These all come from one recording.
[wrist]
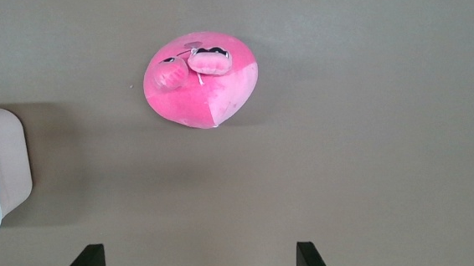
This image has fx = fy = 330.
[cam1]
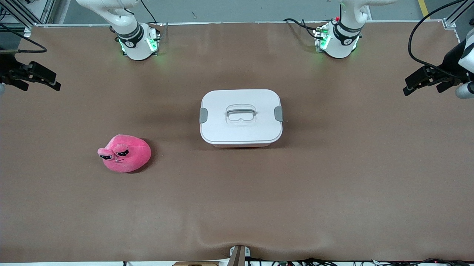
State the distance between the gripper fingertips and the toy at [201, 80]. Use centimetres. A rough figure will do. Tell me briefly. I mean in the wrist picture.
The gap is 32 cm.
